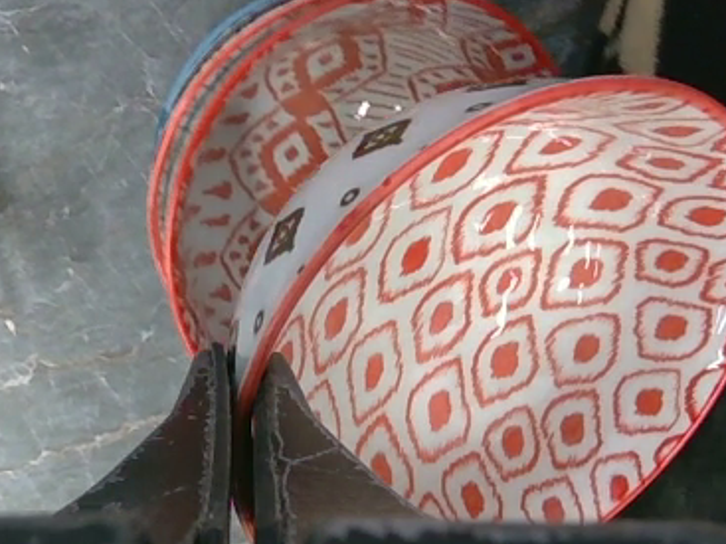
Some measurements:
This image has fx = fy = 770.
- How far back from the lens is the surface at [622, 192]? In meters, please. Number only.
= 0.166
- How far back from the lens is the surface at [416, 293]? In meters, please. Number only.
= 0.169
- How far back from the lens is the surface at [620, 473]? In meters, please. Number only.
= 0.182
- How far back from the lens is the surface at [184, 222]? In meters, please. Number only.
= 0.182
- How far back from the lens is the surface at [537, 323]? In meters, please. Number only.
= 0.182
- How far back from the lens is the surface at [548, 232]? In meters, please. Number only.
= 0.173
